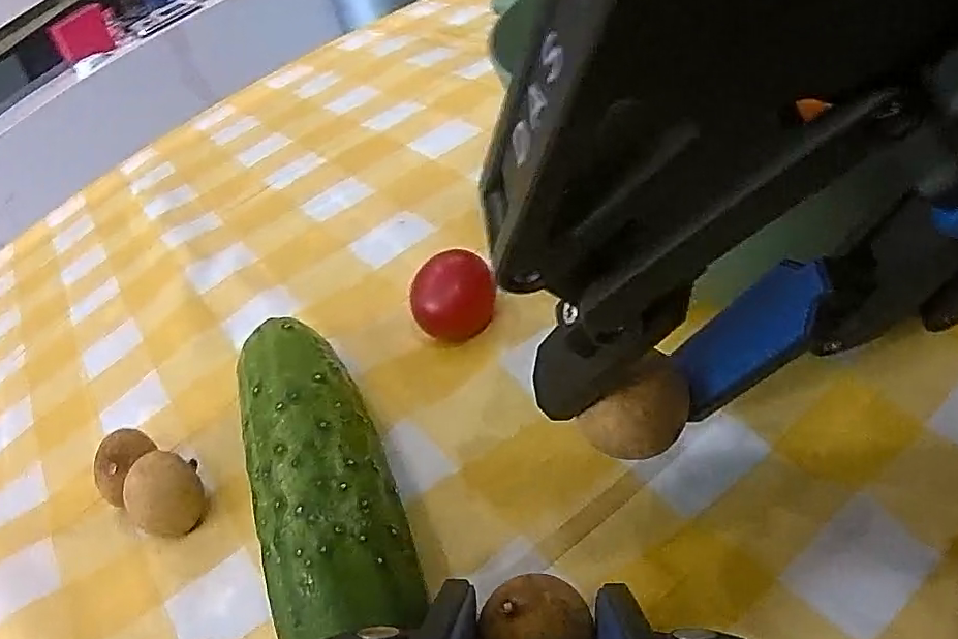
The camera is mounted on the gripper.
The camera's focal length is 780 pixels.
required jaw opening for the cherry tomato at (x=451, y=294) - 2.7 centimetres.
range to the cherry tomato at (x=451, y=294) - 23.5 centimetres.
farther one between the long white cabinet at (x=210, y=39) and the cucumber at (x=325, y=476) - The long white cabinet.
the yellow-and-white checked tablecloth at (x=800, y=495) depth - 17.9 centimetres.
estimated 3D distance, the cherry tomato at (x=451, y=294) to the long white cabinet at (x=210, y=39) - 153.7 centimetres.
